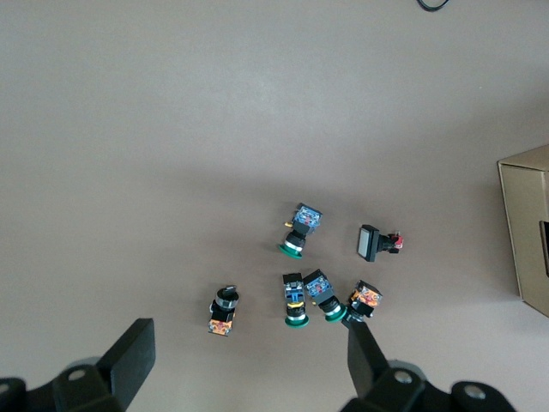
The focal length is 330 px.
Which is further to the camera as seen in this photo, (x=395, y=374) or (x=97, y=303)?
(x=97, y=303)

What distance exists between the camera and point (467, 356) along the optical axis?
1.884ft

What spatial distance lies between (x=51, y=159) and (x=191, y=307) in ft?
1.010

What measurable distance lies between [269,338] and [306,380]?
10.5 cm

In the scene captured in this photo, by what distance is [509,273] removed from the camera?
0.543 meters

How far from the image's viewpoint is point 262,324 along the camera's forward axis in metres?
0.549

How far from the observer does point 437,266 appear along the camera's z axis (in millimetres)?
537

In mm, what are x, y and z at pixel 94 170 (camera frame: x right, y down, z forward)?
(-269, -55, 488)

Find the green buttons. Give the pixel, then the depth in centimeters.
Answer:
(295, 300), 50.1 centimeters

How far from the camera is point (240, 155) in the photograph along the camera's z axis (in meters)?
0.490

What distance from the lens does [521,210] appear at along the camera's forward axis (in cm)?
48.1

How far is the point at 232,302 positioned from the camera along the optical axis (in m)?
0.509

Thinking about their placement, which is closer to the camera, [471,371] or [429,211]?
[429,211]

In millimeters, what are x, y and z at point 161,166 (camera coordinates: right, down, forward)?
(-170, -61, 490)

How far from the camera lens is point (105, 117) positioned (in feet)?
1.551

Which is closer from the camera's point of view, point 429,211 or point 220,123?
point 220,123

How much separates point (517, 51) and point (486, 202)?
0.220m

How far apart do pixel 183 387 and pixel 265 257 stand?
0.908 ft
